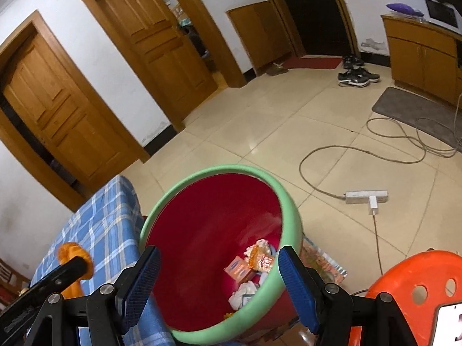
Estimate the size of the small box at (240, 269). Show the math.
Real span ≈ 4.4 cm
Edge pixels: (232, 278), (247, 263)
Apparent span = √((247 - 232)² + (278 - 263)²) = 21 px
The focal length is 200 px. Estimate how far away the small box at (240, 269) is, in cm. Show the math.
Depth = focal length × real span / apparent span = 200 × 4.4 / 21 = 41.9 cm
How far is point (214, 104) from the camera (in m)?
1.977
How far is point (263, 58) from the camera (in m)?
1.929
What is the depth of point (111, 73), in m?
1.284
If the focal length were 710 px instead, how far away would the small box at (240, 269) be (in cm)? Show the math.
Depth = focal length × real span / apparent span = 710 × 4.4 / 21 = 148.8 cm
